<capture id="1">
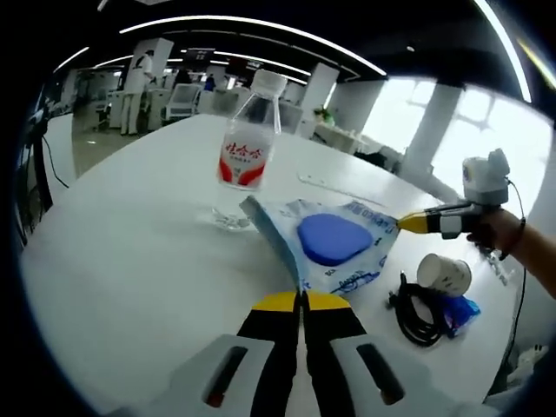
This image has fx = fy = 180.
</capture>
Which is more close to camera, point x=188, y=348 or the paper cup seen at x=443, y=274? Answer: point x=188, y=348
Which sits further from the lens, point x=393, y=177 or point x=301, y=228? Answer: point x=393, y=177
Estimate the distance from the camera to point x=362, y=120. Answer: roughly 419.3 centimeters
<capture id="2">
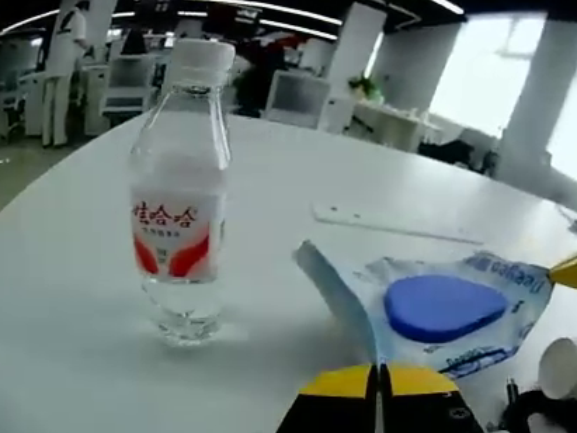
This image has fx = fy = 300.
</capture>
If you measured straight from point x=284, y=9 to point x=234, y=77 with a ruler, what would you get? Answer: roughly 420.4 centimeters
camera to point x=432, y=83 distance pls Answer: roughly 402.4 centimeters
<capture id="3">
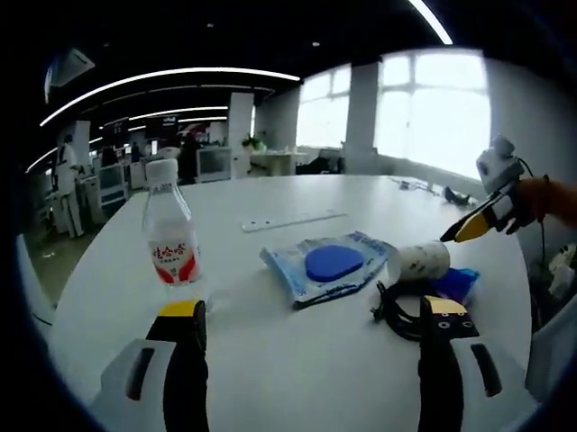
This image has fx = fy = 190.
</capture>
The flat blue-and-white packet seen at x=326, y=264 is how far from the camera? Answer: roughly 29.3 centimeters
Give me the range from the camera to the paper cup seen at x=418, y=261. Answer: roughly 22.3 centimeters
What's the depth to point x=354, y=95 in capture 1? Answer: roughly 463.0 centimeters
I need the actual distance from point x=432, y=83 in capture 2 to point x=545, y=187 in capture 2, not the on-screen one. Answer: roughly 356.2 centimeters
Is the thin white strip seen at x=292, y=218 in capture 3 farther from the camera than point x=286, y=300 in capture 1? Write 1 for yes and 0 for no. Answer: 1
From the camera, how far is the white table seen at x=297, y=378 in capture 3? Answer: roughly 13.3 centimeters
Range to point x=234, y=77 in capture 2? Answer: roughly 214.8 centimeters
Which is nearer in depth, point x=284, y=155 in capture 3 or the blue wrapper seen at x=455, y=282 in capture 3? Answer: the blue wrapper seen at x=455, y=282 in capture 3
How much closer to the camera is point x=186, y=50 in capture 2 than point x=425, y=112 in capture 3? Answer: 175.4 centimeters
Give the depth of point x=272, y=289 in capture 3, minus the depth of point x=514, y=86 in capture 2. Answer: -217.6 centimeters
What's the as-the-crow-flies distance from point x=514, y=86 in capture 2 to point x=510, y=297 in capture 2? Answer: roughly 356.9 centimeters
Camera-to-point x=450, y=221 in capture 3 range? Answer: roughly 57.7 centimeters
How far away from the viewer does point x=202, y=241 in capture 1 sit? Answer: roughly 18.3 centimeters
